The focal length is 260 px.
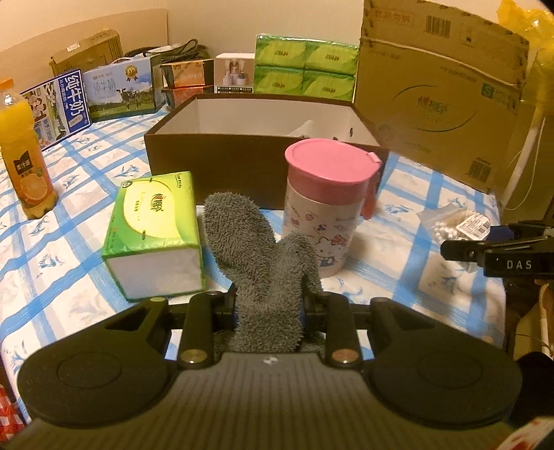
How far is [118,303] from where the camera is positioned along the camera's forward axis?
249 mm

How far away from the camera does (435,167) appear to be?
526 mm

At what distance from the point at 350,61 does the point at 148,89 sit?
63.2 cm

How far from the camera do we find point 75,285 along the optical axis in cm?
25.6

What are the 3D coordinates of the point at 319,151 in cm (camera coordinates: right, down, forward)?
(5.0, -6.9, 25.4)

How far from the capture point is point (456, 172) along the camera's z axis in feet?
1.62

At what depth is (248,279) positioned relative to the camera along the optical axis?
0.401 ft

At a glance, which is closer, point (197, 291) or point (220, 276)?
point (197, 291)

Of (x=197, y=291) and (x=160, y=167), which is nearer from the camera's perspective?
(x=197, y=291)

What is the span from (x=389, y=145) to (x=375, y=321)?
0.60 meters

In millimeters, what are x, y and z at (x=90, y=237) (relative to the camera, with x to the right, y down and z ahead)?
(-273, 28, 322)

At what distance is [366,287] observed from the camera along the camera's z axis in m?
0.29

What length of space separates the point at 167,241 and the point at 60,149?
2.265 ft

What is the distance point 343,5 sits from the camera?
0.81 metres

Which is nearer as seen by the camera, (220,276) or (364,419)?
(364,419)

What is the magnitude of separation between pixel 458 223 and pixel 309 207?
15.4 centimetres

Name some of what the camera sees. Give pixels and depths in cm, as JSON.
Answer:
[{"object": "fuzzy gray cloth", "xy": [267, 277], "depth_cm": 12.5}, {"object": "open brown box", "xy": [242, 152], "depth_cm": 32.6}, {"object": "pink-lidded cup", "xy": [325, 204], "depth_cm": 23.3}]

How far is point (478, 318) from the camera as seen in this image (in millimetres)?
237
